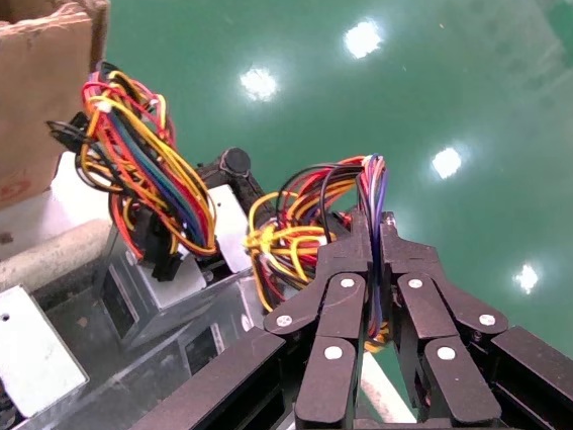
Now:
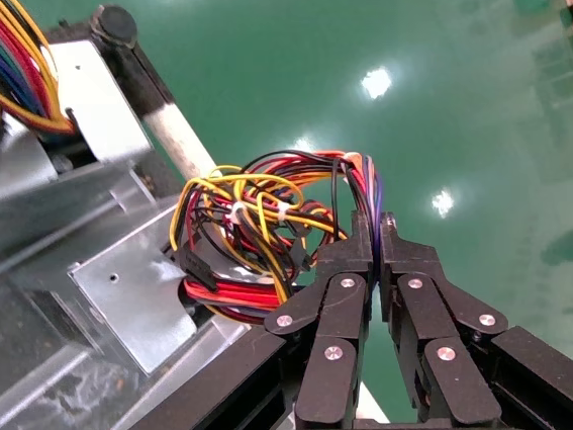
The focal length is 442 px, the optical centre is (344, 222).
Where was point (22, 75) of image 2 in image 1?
[196, 221]
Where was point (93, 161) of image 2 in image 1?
[230, 274]
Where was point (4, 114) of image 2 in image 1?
[179, 247]
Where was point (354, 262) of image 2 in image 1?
on the gripper
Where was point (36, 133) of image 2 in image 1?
[196, 256]
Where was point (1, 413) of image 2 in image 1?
out of view
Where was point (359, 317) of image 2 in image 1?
on the gripper
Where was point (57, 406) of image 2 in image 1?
out of view
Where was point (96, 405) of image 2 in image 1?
out of view
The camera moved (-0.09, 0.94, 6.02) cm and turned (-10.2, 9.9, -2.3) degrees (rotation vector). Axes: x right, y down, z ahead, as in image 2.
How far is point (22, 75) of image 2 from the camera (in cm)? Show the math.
Match in image 1: (196, 221)
Lens distortion: small
Without the rotation = (196, 221) rotated by (10.2, -9.9, 2.3) degrees = (103, 130)
Shift in x = 103 - 22 = 81 px
Pixels from centre = 103 - 344 = -241 px
Depth = (focal length * move right - pixels from centre * move ahead) / shift = (442 * (-0.09) - (-241) * 6.02) / 81 = (-39.78 - (-1450.82)) / 81 = 1411.04 / 81 = 17.4 cm
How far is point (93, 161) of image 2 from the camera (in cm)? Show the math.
Match in image 1: (230, 274)
Lens distortion: small
Without the rotation = (230, 274) rotated by (10.2, -9.9, 2.3) degrees = (144, 189)
Shift in x = 144 - 93 = 51 px
Pixels from centre = 144 - 344 = -200 px
Depth = (focal length * move right - pixels from centre * move ahead) / shift = (442 * (-0.09) - (-200) * 6.02) / 51 = (-39.78 - (-1204)) / 51 = 1164.22 / 51 = 22.8 cm
